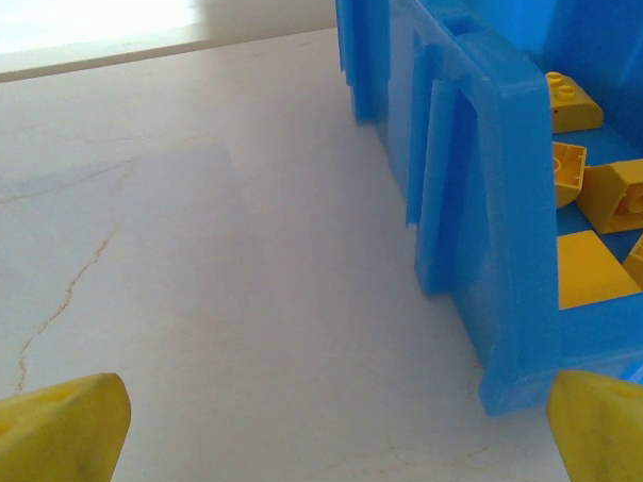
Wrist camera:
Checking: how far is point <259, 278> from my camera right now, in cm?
19.8 centimeters
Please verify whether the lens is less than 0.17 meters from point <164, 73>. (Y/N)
N
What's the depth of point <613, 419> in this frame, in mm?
72 millimeters
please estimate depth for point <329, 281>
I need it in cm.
19.2 centimeters
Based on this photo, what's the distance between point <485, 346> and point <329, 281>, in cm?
7.4 centimeters
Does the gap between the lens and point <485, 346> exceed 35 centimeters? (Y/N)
N
